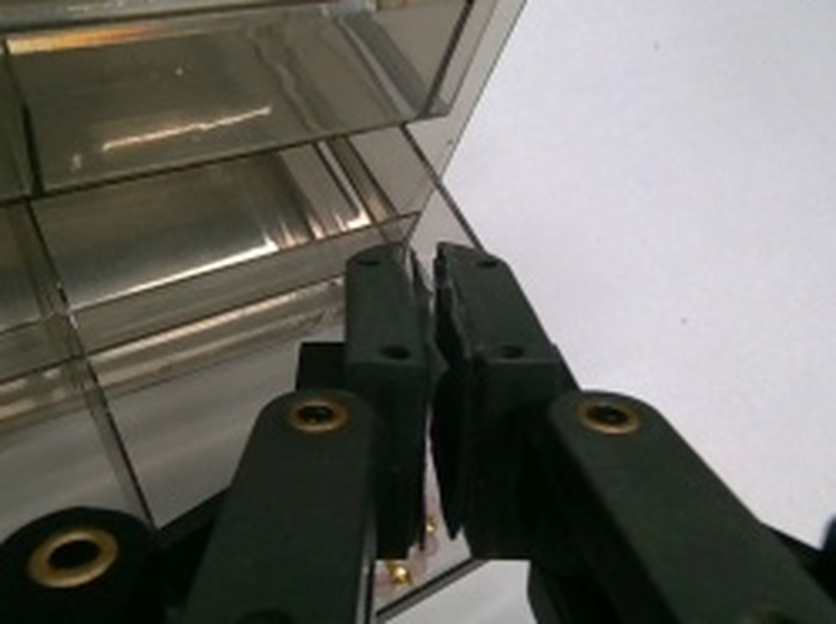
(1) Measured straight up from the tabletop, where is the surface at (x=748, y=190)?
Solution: 0.0 cm
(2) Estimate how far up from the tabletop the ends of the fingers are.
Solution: 7.0 cm
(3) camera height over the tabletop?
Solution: 16.2 cm
